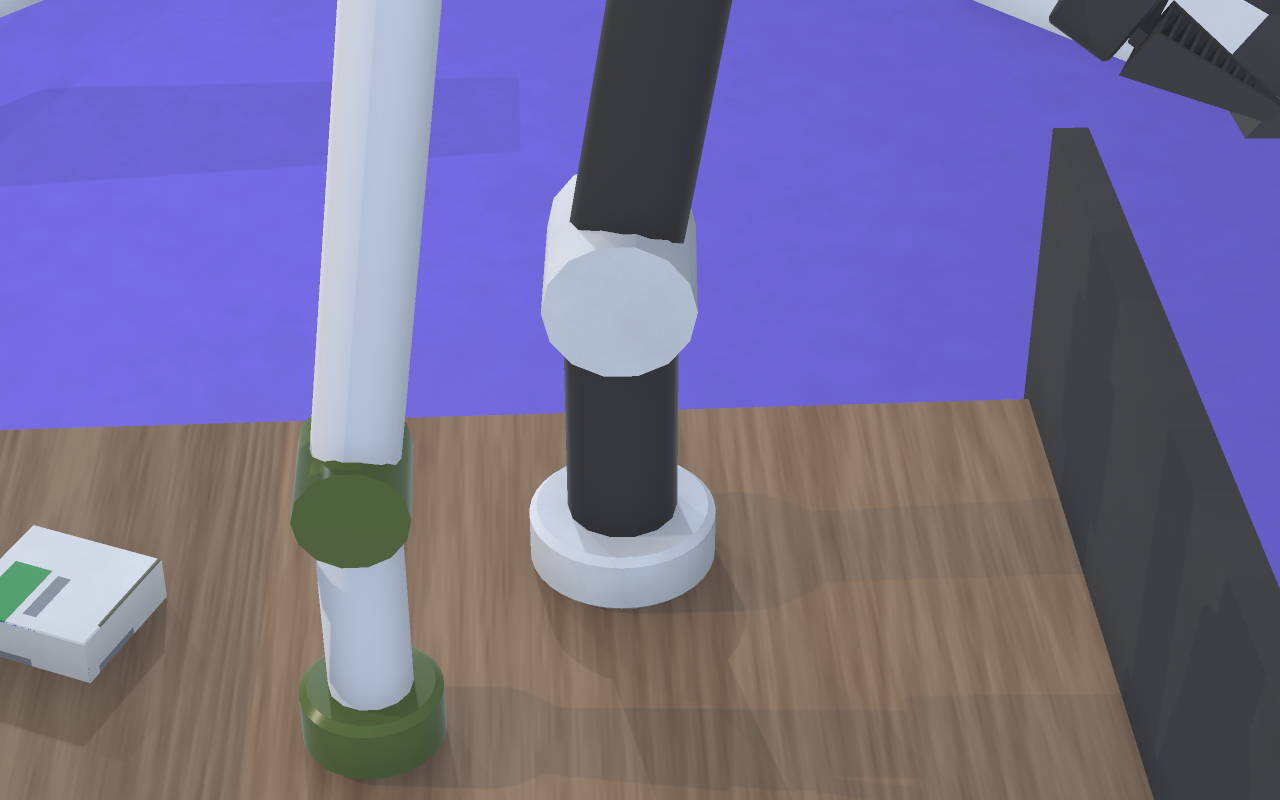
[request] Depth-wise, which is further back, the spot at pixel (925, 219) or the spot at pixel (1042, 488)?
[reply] the spot at pixel (925, 219)
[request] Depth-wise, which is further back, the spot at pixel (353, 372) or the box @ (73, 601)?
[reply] the box @ (73, 601)
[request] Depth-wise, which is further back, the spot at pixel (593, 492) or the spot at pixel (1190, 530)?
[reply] the spot at pixel (593, 492)
